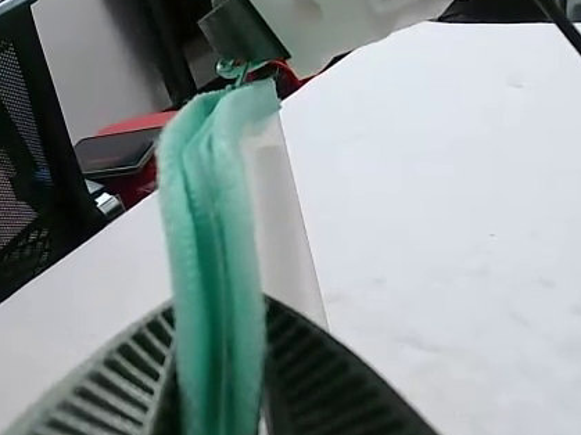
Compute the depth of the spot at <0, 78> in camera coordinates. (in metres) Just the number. 0.598
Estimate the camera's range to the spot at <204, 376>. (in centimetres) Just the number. 10.8
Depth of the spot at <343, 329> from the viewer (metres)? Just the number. 0.380
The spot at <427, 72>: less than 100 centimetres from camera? yes
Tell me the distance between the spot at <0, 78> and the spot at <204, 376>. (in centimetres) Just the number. 58.4
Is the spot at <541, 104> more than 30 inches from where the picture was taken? no
